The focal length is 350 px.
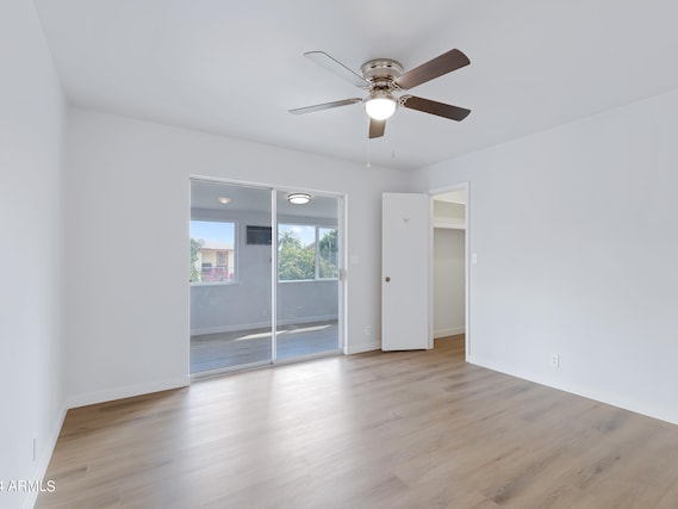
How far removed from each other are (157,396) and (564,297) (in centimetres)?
406

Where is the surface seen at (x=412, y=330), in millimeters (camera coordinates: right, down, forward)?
(1053, 1077, 4911)

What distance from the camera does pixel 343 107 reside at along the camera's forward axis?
3.05 m

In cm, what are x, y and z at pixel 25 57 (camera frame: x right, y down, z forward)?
(-154, -97, 178)

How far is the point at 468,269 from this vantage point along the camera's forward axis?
439 centimetres

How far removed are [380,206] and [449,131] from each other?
1665 mm

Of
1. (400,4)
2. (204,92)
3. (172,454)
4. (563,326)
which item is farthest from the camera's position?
(563,326)

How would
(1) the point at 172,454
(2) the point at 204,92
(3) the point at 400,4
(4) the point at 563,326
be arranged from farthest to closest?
(4) the point at 563,326 → (2) the point at 204,92 → (1) the point at 172,454 → (3) the point at 400,4

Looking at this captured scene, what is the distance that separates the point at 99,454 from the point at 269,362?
2008 mm

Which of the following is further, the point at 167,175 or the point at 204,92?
the point at 167,175

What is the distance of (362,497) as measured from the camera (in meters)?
1.90

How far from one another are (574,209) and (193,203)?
155 inches

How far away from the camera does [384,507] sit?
5.98ft

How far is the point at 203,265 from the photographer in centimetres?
391

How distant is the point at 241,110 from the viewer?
318cm

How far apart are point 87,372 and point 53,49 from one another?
101 inches

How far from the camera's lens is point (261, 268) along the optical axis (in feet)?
13.9

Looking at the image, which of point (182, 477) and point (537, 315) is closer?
point (182, 477)

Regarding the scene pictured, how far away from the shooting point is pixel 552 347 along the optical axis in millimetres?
3490

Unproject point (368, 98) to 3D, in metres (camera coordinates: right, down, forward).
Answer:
(0.21, -1.07, 2.39)

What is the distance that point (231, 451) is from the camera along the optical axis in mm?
2397

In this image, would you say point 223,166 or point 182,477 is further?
point 223,166

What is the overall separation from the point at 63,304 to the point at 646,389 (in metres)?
4.93
